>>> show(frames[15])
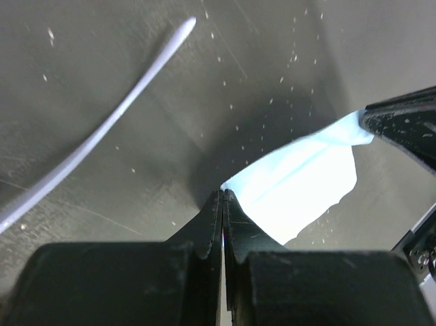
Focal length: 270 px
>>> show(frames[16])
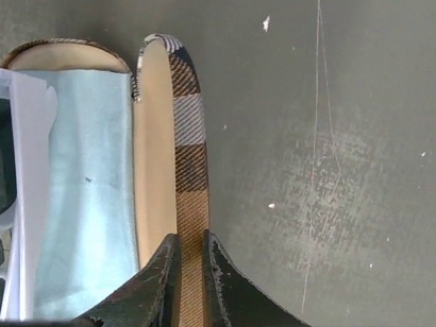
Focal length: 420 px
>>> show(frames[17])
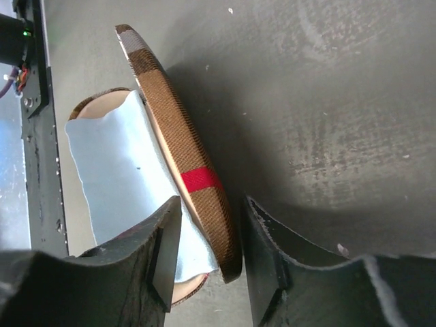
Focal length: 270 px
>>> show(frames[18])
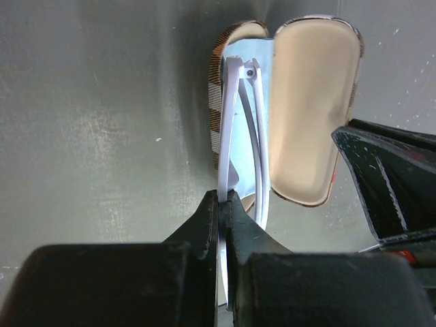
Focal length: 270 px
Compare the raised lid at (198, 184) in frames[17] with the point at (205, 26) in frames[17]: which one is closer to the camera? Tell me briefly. The raised lid at (198, 184) in frames[17].
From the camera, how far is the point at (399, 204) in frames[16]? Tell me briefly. Roughly 21.8 cm from the viewpoint.
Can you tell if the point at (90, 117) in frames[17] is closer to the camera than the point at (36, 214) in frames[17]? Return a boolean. true
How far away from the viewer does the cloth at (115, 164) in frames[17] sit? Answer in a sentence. The cloth at (115, 164) in frames[17] sits about 19.3 cm away.
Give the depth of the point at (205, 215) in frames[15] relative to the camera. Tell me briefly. Approximately 10.4 cm.
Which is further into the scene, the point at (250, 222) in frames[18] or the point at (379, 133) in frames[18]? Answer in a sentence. I'd go with the point at (379, 133) in frames[18].
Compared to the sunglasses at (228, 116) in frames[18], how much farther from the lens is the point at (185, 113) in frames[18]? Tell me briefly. 9.6 cm behind.
